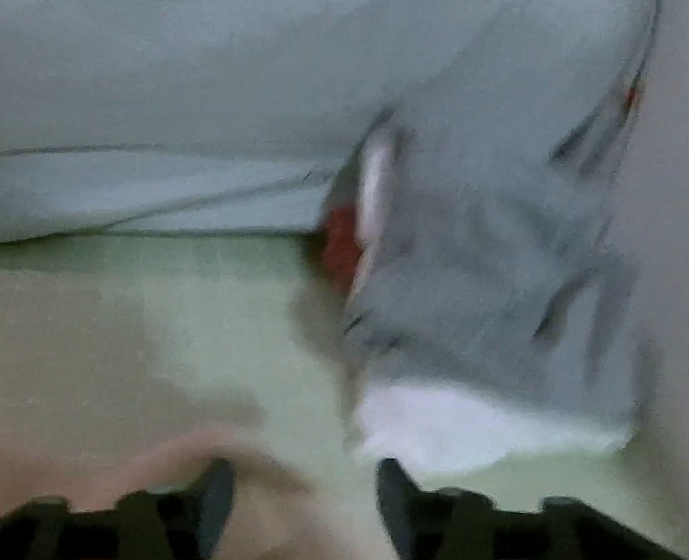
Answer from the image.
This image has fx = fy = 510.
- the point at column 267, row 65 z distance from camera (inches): 15.3
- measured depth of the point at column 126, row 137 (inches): 15.7
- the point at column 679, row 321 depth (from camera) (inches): 15.5
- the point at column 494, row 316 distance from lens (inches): 13.0
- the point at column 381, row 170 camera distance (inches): 17.1
